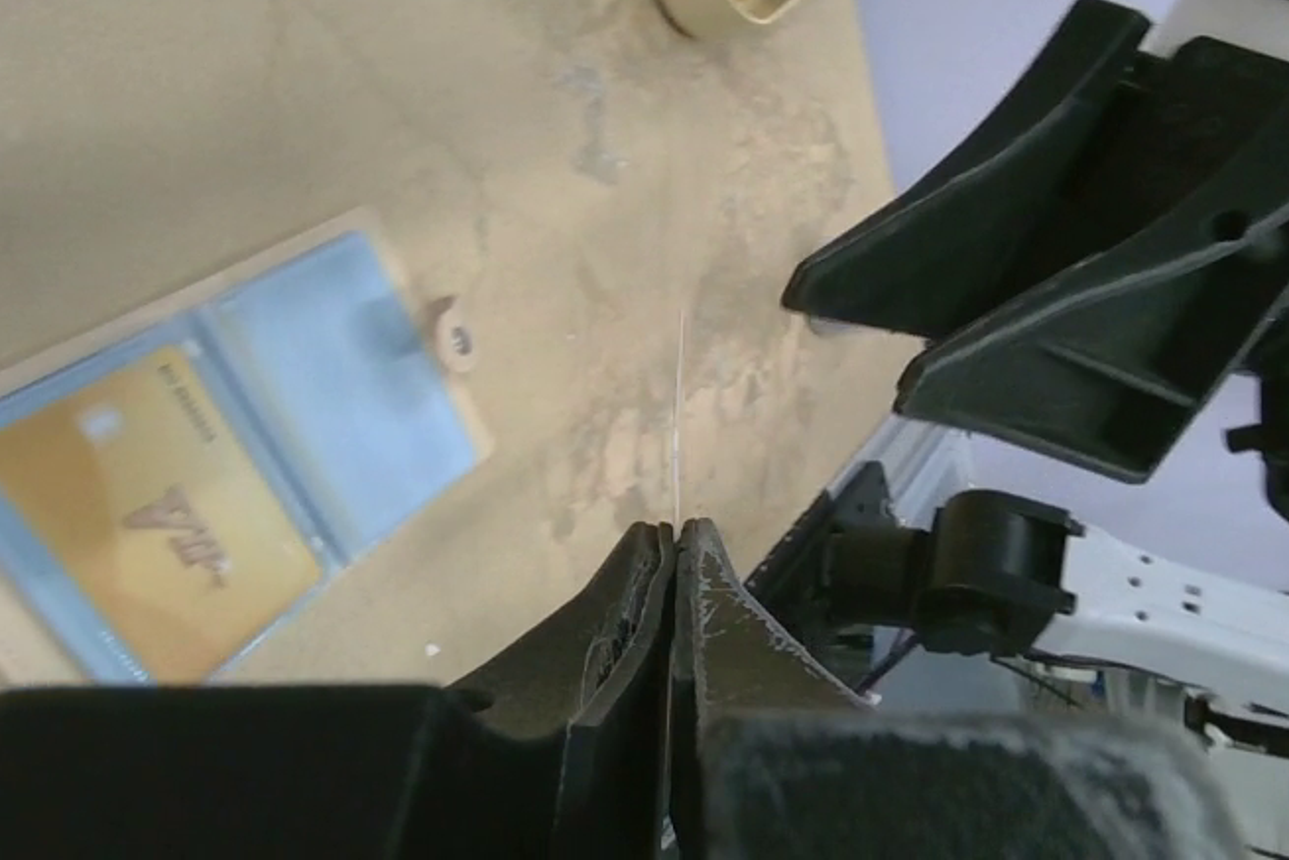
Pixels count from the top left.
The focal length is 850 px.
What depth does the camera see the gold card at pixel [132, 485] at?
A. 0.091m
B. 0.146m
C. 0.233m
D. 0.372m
C. 0.233m
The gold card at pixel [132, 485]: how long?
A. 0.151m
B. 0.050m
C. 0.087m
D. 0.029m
C. 0.087m
